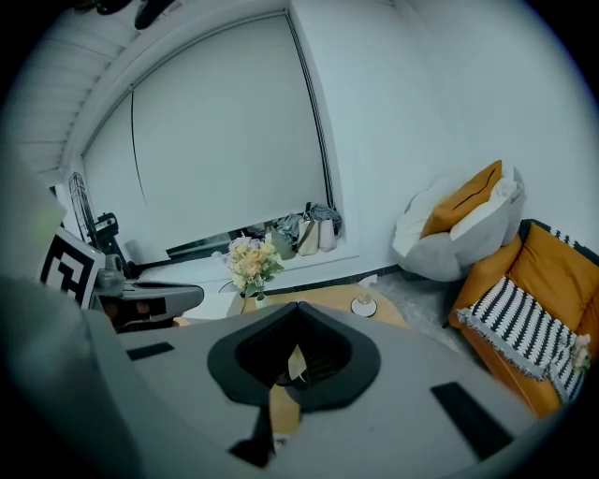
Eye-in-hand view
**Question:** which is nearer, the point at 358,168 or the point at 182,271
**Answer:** The point at 358,168

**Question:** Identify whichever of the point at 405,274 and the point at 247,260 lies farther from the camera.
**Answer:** The point at 405,274

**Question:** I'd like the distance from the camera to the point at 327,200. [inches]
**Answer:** 44.3in

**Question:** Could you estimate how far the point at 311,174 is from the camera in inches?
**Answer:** 40.6in

